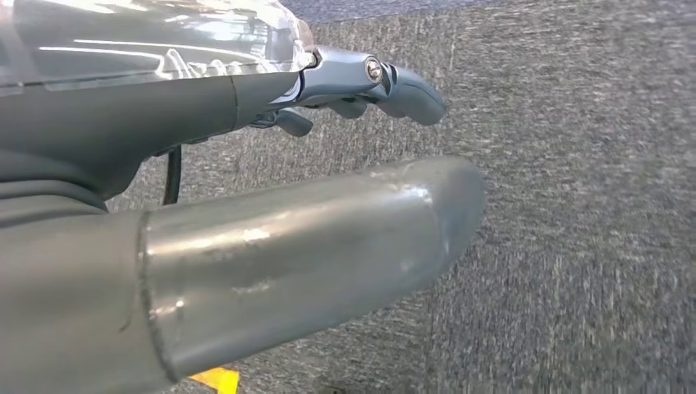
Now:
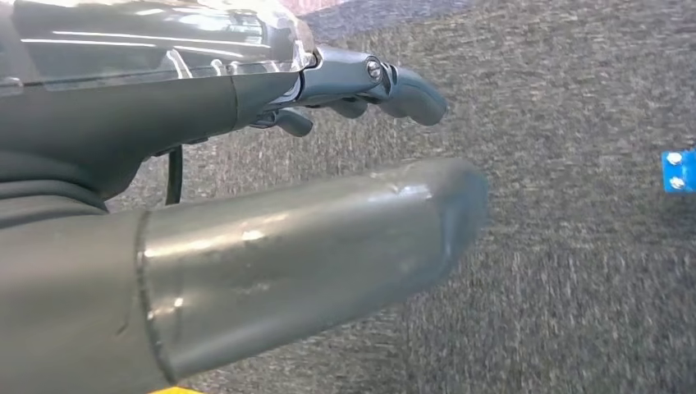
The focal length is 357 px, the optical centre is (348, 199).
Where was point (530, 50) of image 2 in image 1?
[601, 47]
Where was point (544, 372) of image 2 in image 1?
[575, 382]
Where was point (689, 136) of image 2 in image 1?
out of view
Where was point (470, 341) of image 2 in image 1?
[499, 341]
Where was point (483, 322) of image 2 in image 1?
[515, 324]
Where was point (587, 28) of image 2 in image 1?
[669, 29]
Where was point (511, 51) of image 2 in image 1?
[580, 46]
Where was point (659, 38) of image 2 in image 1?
out of view
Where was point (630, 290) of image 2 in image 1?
[682, 309]
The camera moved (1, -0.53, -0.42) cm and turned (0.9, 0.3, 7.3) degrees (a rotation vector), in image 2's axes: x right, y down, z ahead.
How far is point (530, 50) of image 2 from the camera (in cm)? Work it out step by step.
Same point in image 1: (601, 47)
Lens distortion: small
With the camera's turn undone = (601, 47) rotated by (-0.9, -0.3, -7.3) degrees = (576, 24)
Parallax in x = 576 − 530 = 46 px
Pixels from centre = 576 − 348 = 228 px
Depth = (focal length × move right − pixels from centre × move ahead) / parallax = (357 × 1 − 228 × (-0.42)) / 46 = (357 − (-95.76)) / 46 = 452.76 / 46 = 9.8 cm
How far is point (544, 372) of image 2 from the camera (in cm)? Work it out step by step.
Same point in image 1: (575, 382)
Lens distortion: small
With the camera's turn undone = (575, 382) rotated by (-0.9, -0.3, -7.3) degrees = (596, 358)
Parallax in x = 596 − 544 = 52 px
Pixels from centre = 596 − 348 = 248 px
Depth = (focal length × move right − pixels from centre × move ahead) / parallax = (357 × 1 − 248 × (-0.42)) / 52 = (357 − (-104.16)) / 52 = 461.16 / 52 = 8.9 cm
